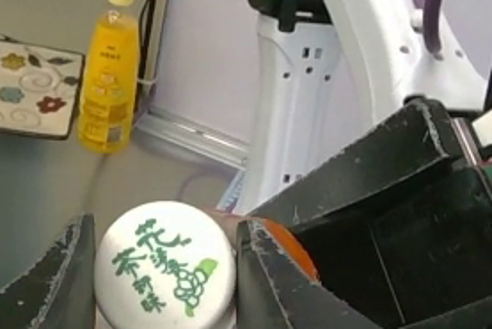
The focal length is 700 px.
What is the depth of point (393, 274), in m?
0.21
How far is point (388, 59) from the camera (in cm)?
37.1
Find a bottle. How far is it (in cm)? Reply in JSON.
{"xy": [114, 52], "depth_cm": 82.6}
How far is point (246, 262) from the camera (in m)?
0.12
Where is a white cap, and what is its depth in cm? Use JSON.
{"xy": [164, 256], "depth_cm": 13.8}
